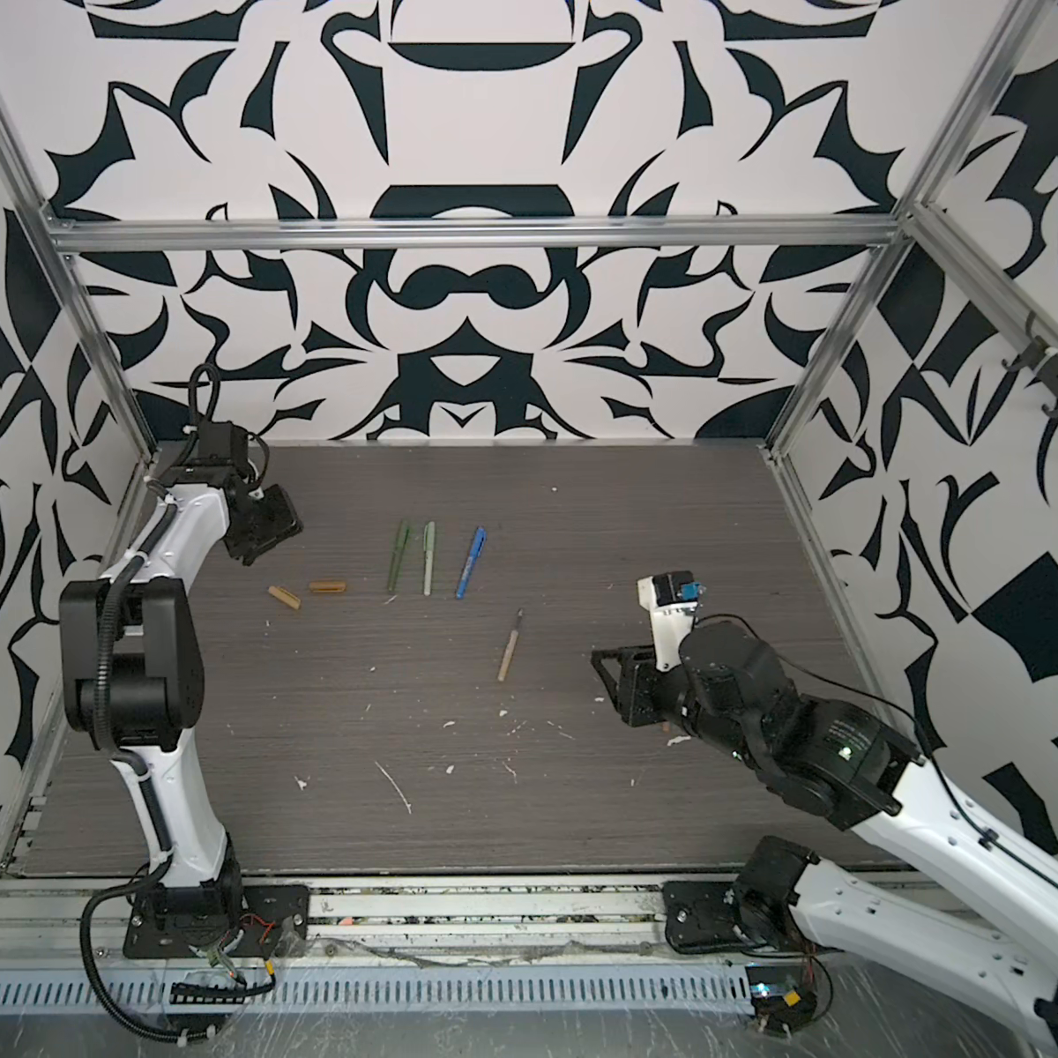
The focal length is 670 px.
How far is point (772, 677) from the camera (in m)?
0.520
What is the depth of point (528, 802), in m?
0.839
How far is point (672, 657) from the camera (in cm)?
64.2
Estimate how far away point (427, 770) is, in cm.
86.4
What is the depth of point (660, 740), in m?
0.885
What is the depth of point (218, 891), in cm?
64.7
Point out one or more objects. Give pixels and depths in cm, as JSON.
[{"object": "tan pen", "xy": [512, 639], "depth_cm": 97.8}]
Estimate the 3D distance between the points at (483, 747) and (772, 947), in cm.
37.2
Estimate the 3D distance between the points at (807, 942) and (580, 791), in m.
0.279
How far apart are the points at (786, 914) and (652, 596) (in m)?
0.324
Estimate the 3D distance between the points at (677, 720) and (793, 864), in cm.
21.3
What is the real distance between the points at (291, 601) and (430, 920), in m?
0.475
